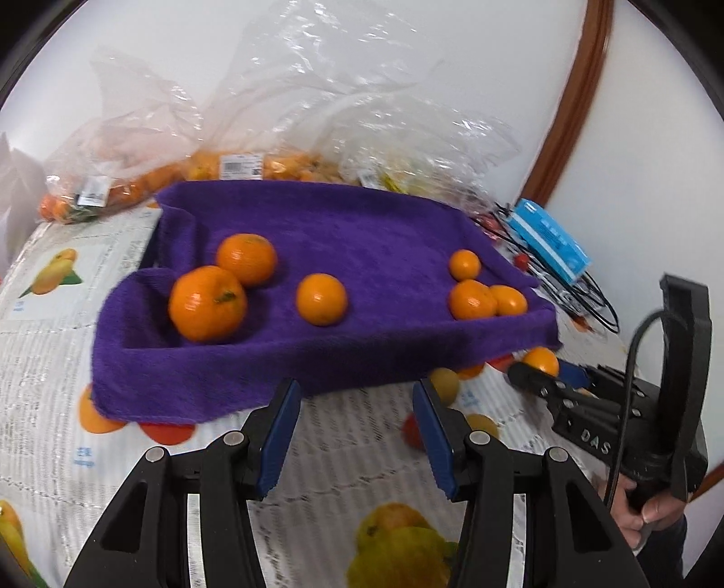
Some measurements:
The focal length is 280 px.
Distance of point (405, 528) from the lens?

About 10.7cm.

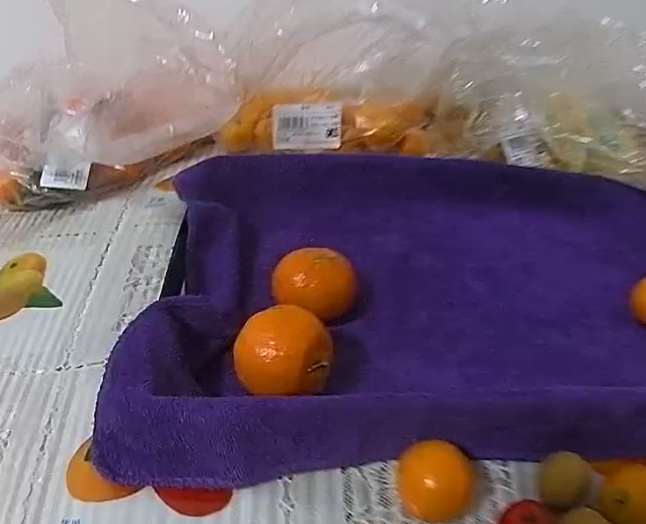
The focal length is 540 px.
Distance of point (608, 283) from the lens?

About 31.6cm.

